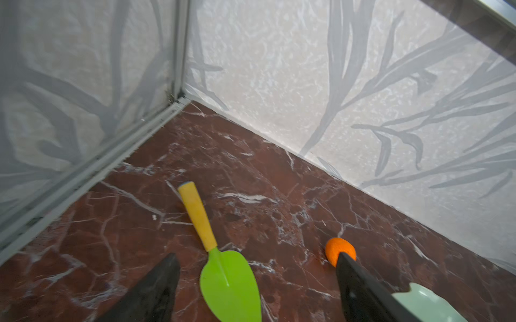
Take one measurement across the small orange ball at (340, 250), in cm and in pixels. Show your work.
True span ≈ 5.0 cm
Edges: (326, 255), (353, 246)
Span in the image = √((353 − 326)² + (255 − 246)²) = 28 px
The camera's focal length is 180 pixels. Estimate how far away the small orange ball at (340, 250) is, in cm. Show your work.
Distance from the camera = focal length × true span ÷ span in the image = 180 × 5.0 ÷ 28 = 32.1 cm
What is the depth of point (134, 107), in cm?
40.0
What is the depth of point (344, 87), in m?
0.404
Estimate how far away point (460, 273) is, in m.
0.464
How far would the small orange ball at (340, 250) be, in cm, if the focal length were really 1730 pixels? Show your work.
Distance from the camera = focal length × true span ÷ span in the image = 1730 × 5.0 ÷ 28 = 308.9 cm
